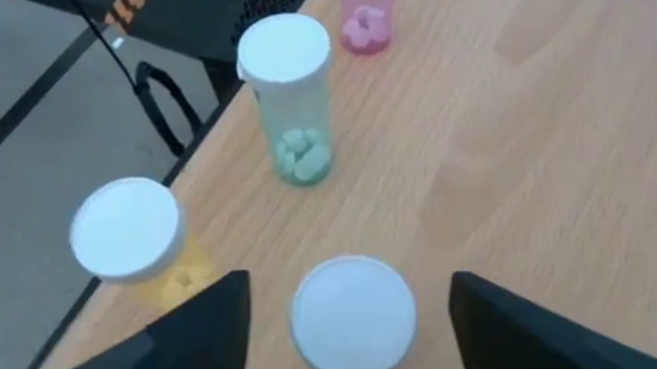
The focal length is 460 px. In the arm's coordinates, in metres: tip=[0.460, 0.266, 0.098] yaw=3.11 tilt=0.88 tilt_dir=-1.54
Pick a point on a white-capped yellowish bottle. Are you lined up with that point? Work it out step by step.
White-capped yellowish bottle: at (352, 318)
Where the gripper would land if it went straight down: (349, 299)
Offset right in the picture ≈ 0.000 m
Offset up in the picture ≈ -0.008 m
Picture right, in the arm's axes = (cos(yaw), sin(yaw)) = (cos(3.11), sin(3.11)) = (-1.000, 0.032)
Picture up, in the arm's axes = (-sin(yaw), cos(yaw)) = (-0.032, -1.000)
Move = offset right × picture right + offset up × picture up = 0.000 × (-1.000, 0.032) + (-0.008) × (-0.032, -1.000) = (0.000, 0.008) m
New position = tip + move = (0.460, 0.266) + (0.000, 0.008) = (0.460, 0.274) m
Distance to move = √(0.000² + 0.008²) = 0.008 m
Lined up (within 0.02 m)? 0.008 < 0.02, so yes
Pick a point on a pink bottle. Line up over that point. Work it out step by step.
Pink bottle: at (368, 0)
Where the gripper would land if it went straight down: (349, 299)
Offset right in the picture ≈ 0.015 m
Offset up in the picture ≈ 0.136 m
Picture right, in the arm's axes = (cos(yaw), sin(yaw)) = (cos(3.11), sin(3.11)) = (-1.000, 0.032)
Picture up, in the arm's axes = (-sin(yaw), cos(yaw)) = (-0.032, -1.000)
Move = offset right × picture right + offset up × picture up = 0.015 × (-1.000, 0.032) + 0.136 × (-0.032, -1.000) = (-0.019, -0.136) m
New position = tip + move = (0.460, 0.266) + (-0.019, -0.136) = (0.441, 0.130) m
Distance to move = √((-0.019)² + (-0.136)²) = 0.137 m
Lined up to begin with (within 0.02 m)? 0.137 ≥ 0.02, so no
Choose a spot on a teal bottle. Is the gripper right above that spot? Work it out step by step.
Teal bottle: at (285, 94)
Where the gripper would land if it went straight down: (349, 299)
Offset right in the picture ≈ -0.015 m
Offset up in the picture ≈ 0.062 m
Picture right, in the arm's axes = (cos(yaw), sin(yaw)) = (cos(3.11), sin(3.11)) = (-1.000, 0.032)
Picture up, in the arm's axes = (-sin(yaw), cos(yaw)) = (-0.032, -1.000)
Move = offset right × picture right + offset up × picture up = -0.015 × (-1.000, 0.032) + 0.062 × (-0.032, -1.000) = (0.013, -0.062) m
New position = tip + move = (0.460, 0.266) + (0.013, -0.062) = (0.473, 0.204) m
Distance to move = √(0.013² + (-0.062)²) = 0.063 m
Lined up (within 0.02 m)? 0.063 ≥ 0.02, so no
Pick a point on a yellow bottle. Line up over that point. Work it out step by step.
Yellow bottle: at (128, 229)
Where the gripper would land if it went straight down: (349, 299)
Offset right in the picture ≈ -0.051 m
Offset up in the picture ≈ 0.014 m
Picture right, in the arm's axes = (cos(yaw), sin(yaw)) = (cos(3.11), sin(3.11)) = (-1.000, 0.032)
Picture up, in the arm's axes = (-sin(yaw), cos(yaw)) = (-0.032, -1.000)
Move = offset right × picture right + offset up × picture up = -0.051 × (-1.000, 0.032) + 0.014 × (-0.032, -1.000) = (0.051, -0.016) m
New position = tip + move = (0.460, 0.266) + (0.051, -0.016) = (0.511, 0.250) m
Distance to move = √(0.051² + (-0.016)²) = 0.053 m
Lined up to begin with (within 0.02 m)? 0.053 ≥ 0.02, so no
